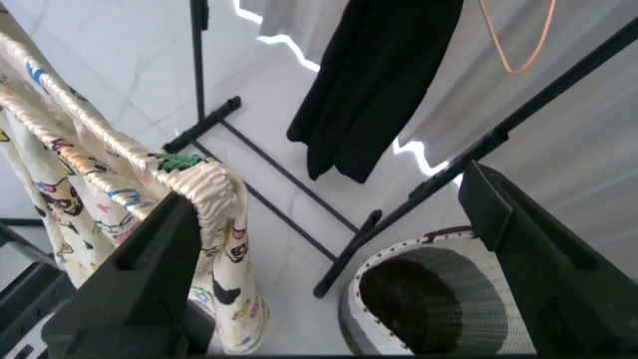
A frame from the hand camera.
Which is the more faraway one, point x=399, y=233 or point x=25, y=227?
point x=399, y=233
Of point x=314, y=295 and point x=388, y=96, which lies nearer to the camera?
point x=388, y=96
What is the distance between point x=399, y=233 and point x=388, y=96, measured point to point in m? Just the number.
0.914
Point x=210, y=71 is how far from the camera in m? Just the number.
1.334
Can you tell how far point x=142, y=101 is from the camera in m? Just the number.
1.185
